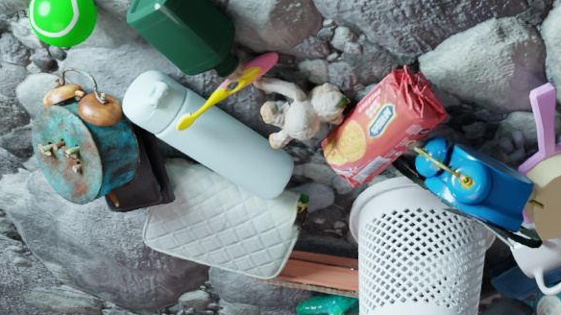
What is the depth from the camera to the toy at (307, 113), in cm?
97.7
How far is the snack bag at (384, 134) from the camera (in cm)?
98.2
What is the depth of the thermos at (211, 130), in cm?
102.0
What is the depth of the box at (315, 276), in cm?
121.8
